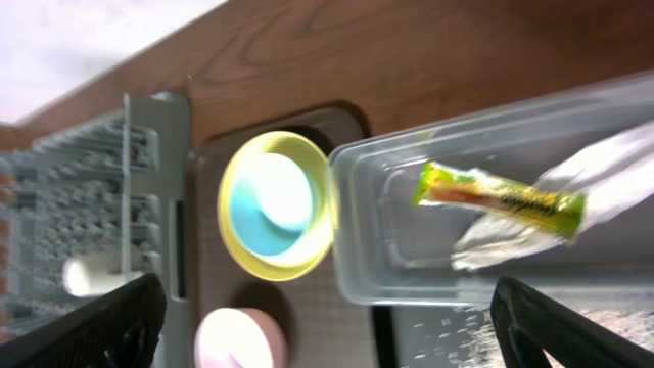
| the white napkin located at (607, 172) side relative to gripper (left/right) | right |
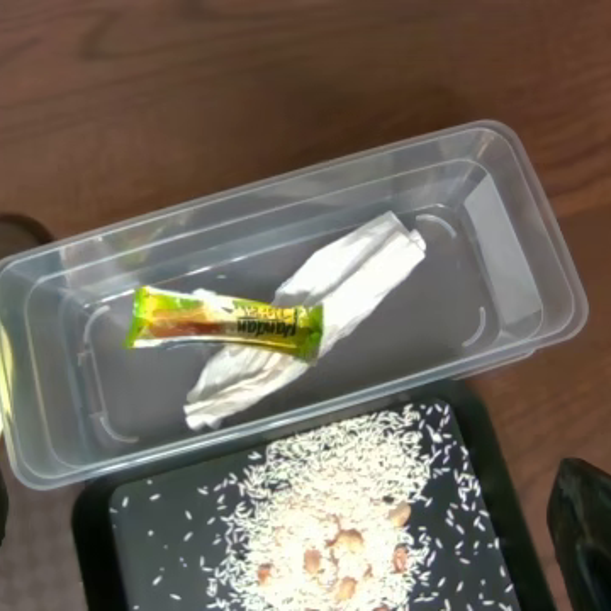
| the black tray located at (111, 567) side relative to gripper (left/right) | left |
